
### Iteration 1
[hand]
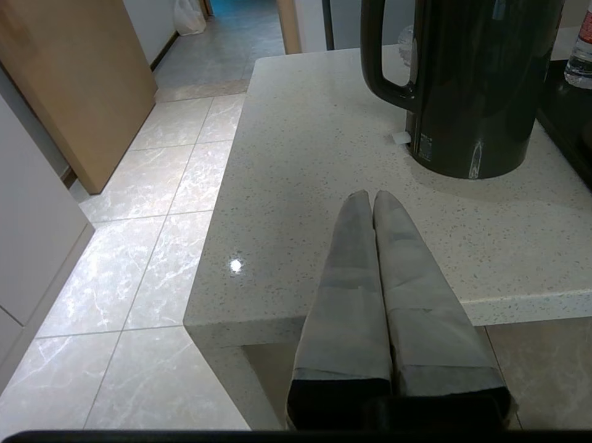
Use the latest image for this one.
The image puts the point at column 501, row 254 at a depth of 35 centimetres.

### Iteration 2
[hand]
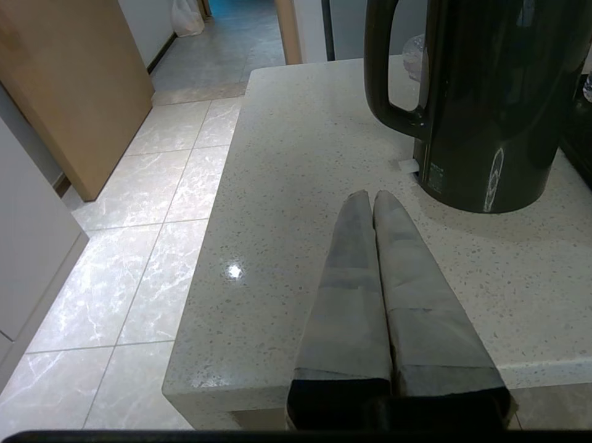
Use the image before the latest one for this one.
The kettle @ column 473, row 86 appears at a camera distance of 37 centimetres.
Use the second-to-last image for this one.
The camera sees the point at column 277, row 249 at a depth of 39 centimetres.
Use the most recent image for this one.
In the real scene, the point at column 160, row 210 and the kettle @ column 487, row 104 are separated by 175 centimetres, point to point.
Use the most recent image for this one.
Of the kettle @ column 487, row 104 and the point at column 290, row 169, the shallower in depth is the kettle @ column 487, row 104.
